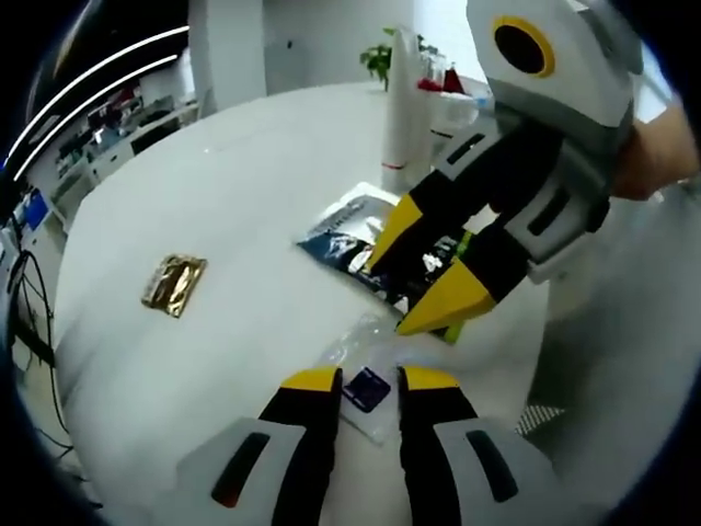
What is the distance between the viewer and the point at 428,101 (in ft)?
0.662

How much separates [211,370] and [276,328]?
5.8cm

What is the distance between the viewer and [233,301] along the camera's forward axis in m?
0.162

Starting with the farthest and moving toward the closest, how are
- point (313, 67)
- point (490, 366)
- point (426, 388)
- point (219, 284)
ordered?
point (313, 67) > point (219, 284) > point (490, 366) > point (426, 388)

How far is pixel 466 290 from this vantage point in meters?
0.084

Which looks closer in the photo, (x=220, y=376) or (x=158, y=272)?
(x=220, y=376)

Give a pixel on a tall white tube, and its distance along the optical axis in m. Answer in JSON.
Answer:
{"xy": [405, 104], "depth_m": 0.181}

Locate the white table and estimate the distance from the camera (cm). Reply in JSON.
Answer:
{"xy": [241, 186], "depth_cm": 27.3}

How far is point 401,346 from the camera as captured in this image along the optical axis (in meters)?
0.143

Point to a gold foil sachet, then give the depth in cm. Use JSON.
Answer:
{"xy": [173, 283], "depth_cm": 16.8}

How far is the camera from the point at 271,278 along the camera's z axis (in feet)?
0.582

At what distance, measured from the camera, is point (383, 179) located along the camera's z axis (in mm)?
256

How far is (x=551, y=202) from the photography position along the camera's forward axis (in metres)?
0.067

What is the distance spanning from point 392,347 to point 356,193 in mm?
174

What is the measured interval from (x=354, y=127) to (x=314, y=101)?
41.7 cm

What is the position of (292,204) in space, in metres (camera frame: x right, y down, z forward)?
(-0.068, -0.063, 0.243)

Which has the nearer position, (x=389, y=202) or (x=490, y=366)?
(x=490, y=366)

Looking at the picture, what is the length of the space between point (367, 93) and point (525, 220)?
1.066 m

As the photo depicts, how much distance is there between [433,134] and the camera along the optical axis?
19.4cm

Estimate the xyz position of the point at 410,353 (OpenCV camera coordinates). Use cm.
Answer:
(3.6, 6.0, 14.0)

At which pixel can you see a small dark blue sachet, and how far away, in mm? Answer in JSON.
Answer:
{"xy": [367, 390], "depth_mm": 124}
